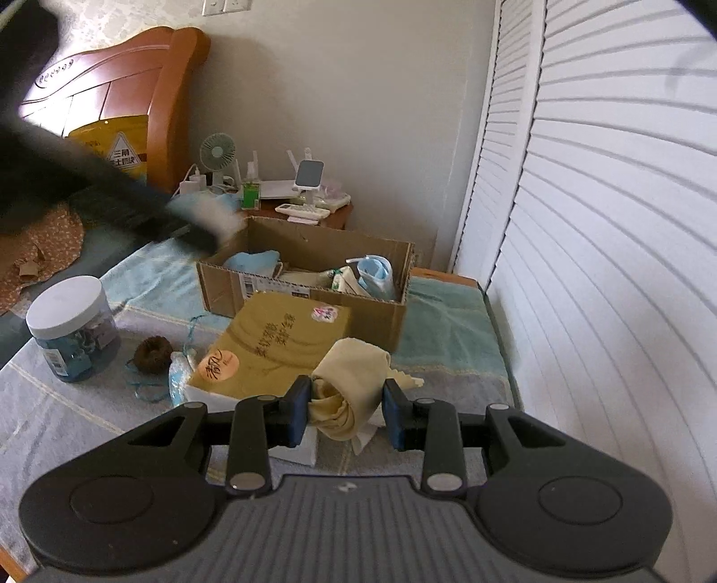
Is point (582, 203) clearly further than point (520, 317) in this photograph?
No

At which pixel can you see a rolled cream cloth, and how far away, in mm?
(350, 381), 135 mm

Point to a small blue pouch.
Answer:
[179,381]

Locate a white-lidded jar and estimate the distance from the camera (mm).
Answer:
[72,328], 229 mm

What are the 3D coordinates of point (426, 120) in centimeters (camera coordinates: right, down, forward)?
(22.7, -53.3, 82.4)

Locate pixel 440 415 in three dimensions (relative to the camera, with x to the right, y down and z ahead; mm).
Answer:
(26, 30, 88)

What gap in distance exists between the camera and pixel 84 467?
0.046 meters

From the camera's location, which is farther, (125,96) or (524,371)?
(125,96)

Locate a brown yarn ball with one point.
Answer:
(153, 354)

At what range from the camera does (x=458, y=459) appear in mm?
65

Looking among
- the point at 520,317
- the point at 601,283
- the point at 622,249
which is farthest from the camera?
the point at 520,317

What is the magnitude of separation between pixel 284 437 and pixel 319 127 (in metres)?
0.981

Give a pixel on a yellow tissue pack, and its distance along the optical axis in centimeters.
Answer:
(274,345), 24.3 centimeters

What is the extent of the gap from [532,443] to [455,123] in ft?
3.160

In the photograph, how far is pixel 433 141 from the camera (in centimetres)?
85.1

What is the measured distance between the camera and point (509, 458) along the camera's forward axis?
0.201 ft

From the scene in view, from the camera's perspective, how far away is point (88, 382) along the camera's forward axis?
0.255m

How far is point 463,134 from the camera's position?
2.653 ft

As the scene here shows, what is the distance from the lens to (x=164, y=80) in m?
0.709

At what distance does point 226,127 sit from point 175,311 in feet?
2.680

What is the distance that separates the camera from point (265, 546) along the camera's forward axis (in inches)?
1.52

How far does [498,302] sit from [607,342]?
0.819 feet
